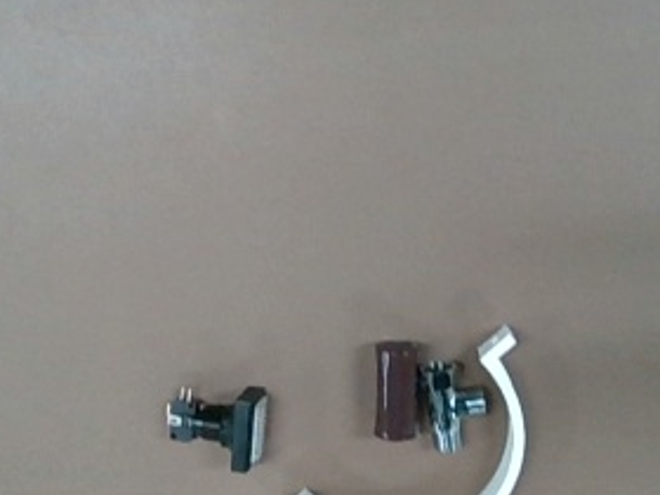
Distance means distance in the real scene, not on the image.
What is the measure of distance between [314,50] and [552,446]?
305 millimetres

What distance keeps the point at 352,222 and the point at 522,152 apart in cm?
11.7

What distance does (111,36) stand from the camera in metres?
0.581

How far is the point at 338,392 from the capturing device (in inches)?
24.05

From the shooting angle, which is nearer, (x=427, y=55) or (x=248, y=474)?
(x=427, y=55)

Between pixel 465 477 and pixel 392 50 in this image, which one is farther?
pixel 465 477

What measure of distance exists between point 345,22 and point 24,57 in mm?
205

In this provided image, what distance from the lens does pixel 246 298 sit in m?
0.603

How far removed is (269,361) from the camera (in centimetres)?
60.9

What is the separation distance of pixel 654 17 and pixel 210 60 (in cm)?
27.7

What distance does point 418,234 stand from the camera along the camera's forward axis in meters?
0.596

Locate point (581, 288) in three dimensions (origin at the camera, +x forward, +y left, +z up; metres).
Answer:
(0.599, -0.163, -0.027)

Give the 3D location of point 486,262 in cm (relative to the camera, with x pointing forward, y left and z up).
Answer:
(59.7, -10.2, -1.0)

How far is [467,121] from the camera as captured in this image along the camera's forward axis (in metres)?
0.585

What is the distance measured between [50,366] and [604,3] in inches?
16.87

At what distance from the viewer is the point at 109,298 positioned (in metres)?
0.605

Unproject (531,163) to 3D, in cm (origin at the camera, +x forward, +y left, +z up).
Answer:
(58.8, -12.8, 5.3)

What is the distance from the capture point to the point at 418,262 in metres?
0.598

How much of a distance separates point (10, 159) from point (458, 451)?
0.354 m

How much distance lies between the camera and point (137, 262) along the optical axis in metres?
0.601
